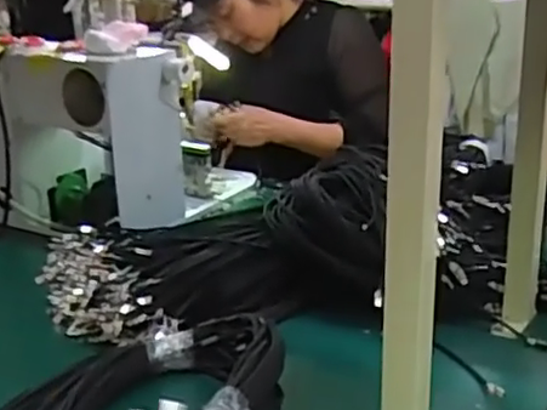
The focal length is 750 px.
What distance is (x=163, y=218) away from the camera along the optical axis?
114.8 cm

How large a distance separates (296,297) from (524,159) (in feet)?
0.989

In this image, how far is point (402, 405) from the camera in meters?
0.597

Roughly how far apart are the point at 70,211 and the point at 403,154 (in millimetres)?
757

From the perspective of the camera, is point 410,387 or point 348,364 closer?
point 410,387

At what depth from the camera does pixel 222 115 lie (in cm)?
139.6

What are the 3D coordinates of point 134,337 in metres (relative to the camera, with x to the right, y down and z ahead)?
(-0.154, 0.147, 0.826)

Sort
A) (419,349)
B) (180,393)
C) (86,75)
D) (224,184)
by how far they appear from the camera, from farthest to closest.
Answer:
(224,184)
(86,75)
(180,393)
(419,349)

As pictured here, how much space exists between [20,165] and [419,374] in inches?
31.28

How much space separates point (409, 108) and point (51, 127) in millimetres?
811

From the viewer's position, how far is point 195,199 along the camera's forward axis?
1278 mm

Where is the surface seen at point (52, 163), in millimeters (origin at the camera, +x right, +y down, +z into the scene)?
(-355, -67, 1207)

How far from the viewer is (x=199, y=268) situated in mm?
895

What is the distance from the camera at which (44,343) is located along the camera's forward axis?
4.135 feet

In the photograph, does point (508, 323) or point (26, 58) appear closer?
point (508, 323)

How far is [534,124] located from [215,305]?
40.7cm

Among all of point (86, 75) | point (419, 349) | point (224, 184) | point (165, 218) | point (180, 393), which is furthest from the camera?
point (224, 184)

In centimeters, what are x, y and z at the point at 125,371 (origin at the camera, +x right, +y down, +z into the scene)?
(-14.6, 16.5, 74.1)

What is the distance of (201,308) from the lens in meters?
0.855

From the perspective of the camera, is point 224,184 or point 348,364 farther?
point 224,184

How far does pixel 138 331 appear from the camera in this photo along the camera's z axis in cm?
82.6

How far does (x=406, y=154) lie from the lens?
1.722 feet

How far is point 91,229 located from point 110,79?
0.210 m
